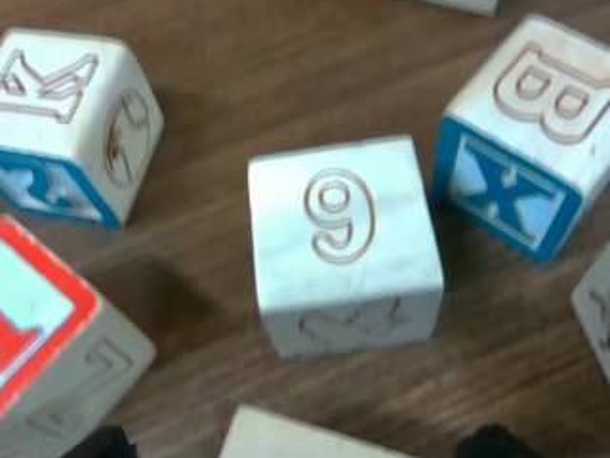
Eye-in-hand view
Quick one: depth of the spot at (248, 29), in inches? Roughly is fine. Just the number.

7

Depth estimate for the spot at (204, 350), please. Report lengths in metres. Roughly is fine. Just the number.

0.13

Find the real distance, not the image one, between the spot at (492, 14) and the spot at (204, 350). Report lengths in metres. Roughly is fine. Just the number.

0.11

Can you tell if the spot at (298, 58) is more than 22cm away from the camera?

nope

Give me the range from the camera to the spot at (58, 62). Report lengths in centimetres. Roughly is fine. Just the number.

13

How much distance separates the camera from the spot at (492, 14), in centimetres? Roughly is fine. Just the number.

16

